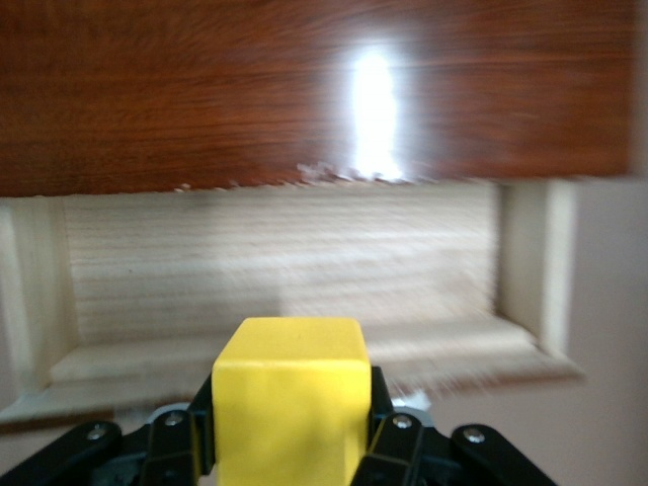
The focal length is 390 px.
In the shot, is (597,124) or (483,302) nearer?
(597,124)

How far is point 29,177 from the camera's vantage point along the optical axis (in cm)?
16.9

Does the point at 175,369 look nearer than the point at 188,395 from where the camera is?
No

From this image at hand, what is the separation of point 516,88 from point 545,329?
159 mm

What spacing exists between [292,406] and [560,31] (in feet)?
0.704

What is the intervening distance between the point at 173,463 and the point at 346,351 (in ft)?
0.211

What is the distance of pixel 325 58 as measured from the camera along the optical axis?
0.589ft

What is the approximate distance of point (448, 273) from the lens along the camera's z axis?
292 millimetres

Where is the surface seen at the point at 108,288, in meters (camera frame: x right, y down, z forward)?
(-0.144, 0.029, 0.258)

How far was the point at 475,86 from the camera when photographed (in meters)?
0.191

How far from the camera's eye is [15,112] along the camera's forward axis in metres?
0.165

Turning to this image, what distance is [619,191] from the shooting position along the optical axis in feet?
1.098

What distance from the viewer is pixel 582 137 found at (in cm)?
20.3

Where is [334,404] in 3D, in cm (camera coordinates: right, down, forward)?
(0.3, 5.3, 12.9)

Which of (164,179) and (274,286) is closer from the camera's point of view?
(164,179)

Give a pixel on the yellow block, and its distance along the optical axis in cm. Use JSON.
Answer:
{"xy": [291, 395], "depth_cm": 12.8}

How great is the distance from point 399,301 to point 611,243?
207mm

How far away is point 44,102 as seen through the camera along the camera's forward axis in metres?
0.166
